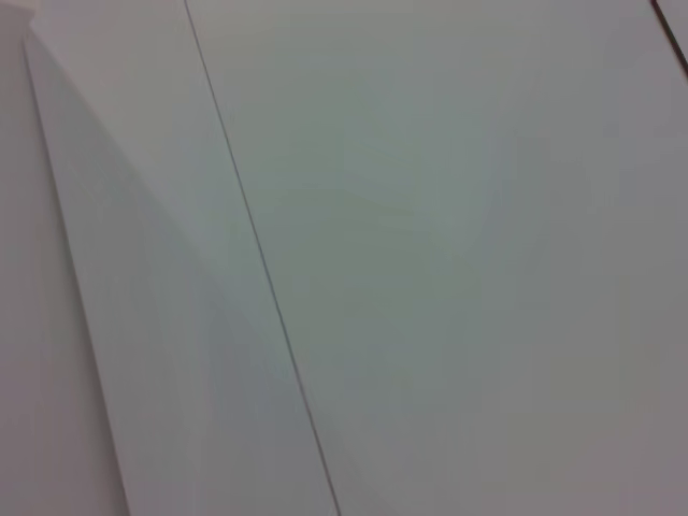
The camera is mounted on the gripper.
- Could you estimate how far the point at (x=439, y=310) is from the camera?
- Looks like 45.5 centimetres.
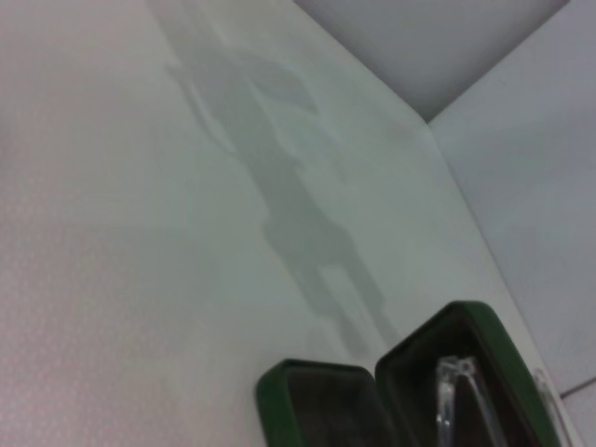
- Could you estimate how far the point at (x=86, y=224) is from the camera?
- Looks like 20.0 centimetres.
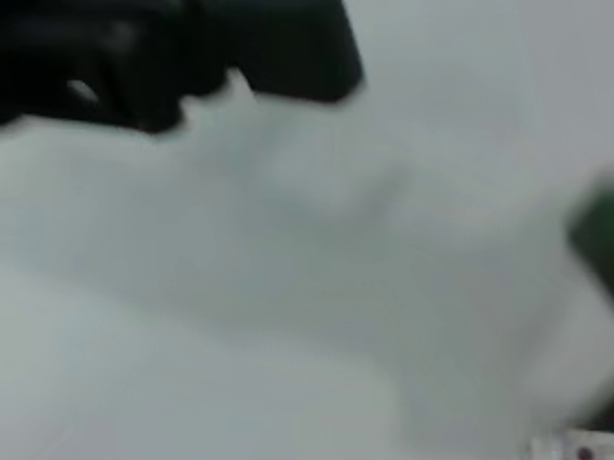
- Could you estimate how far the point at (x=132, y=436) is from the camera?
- Looks like 38.4 centimetres.
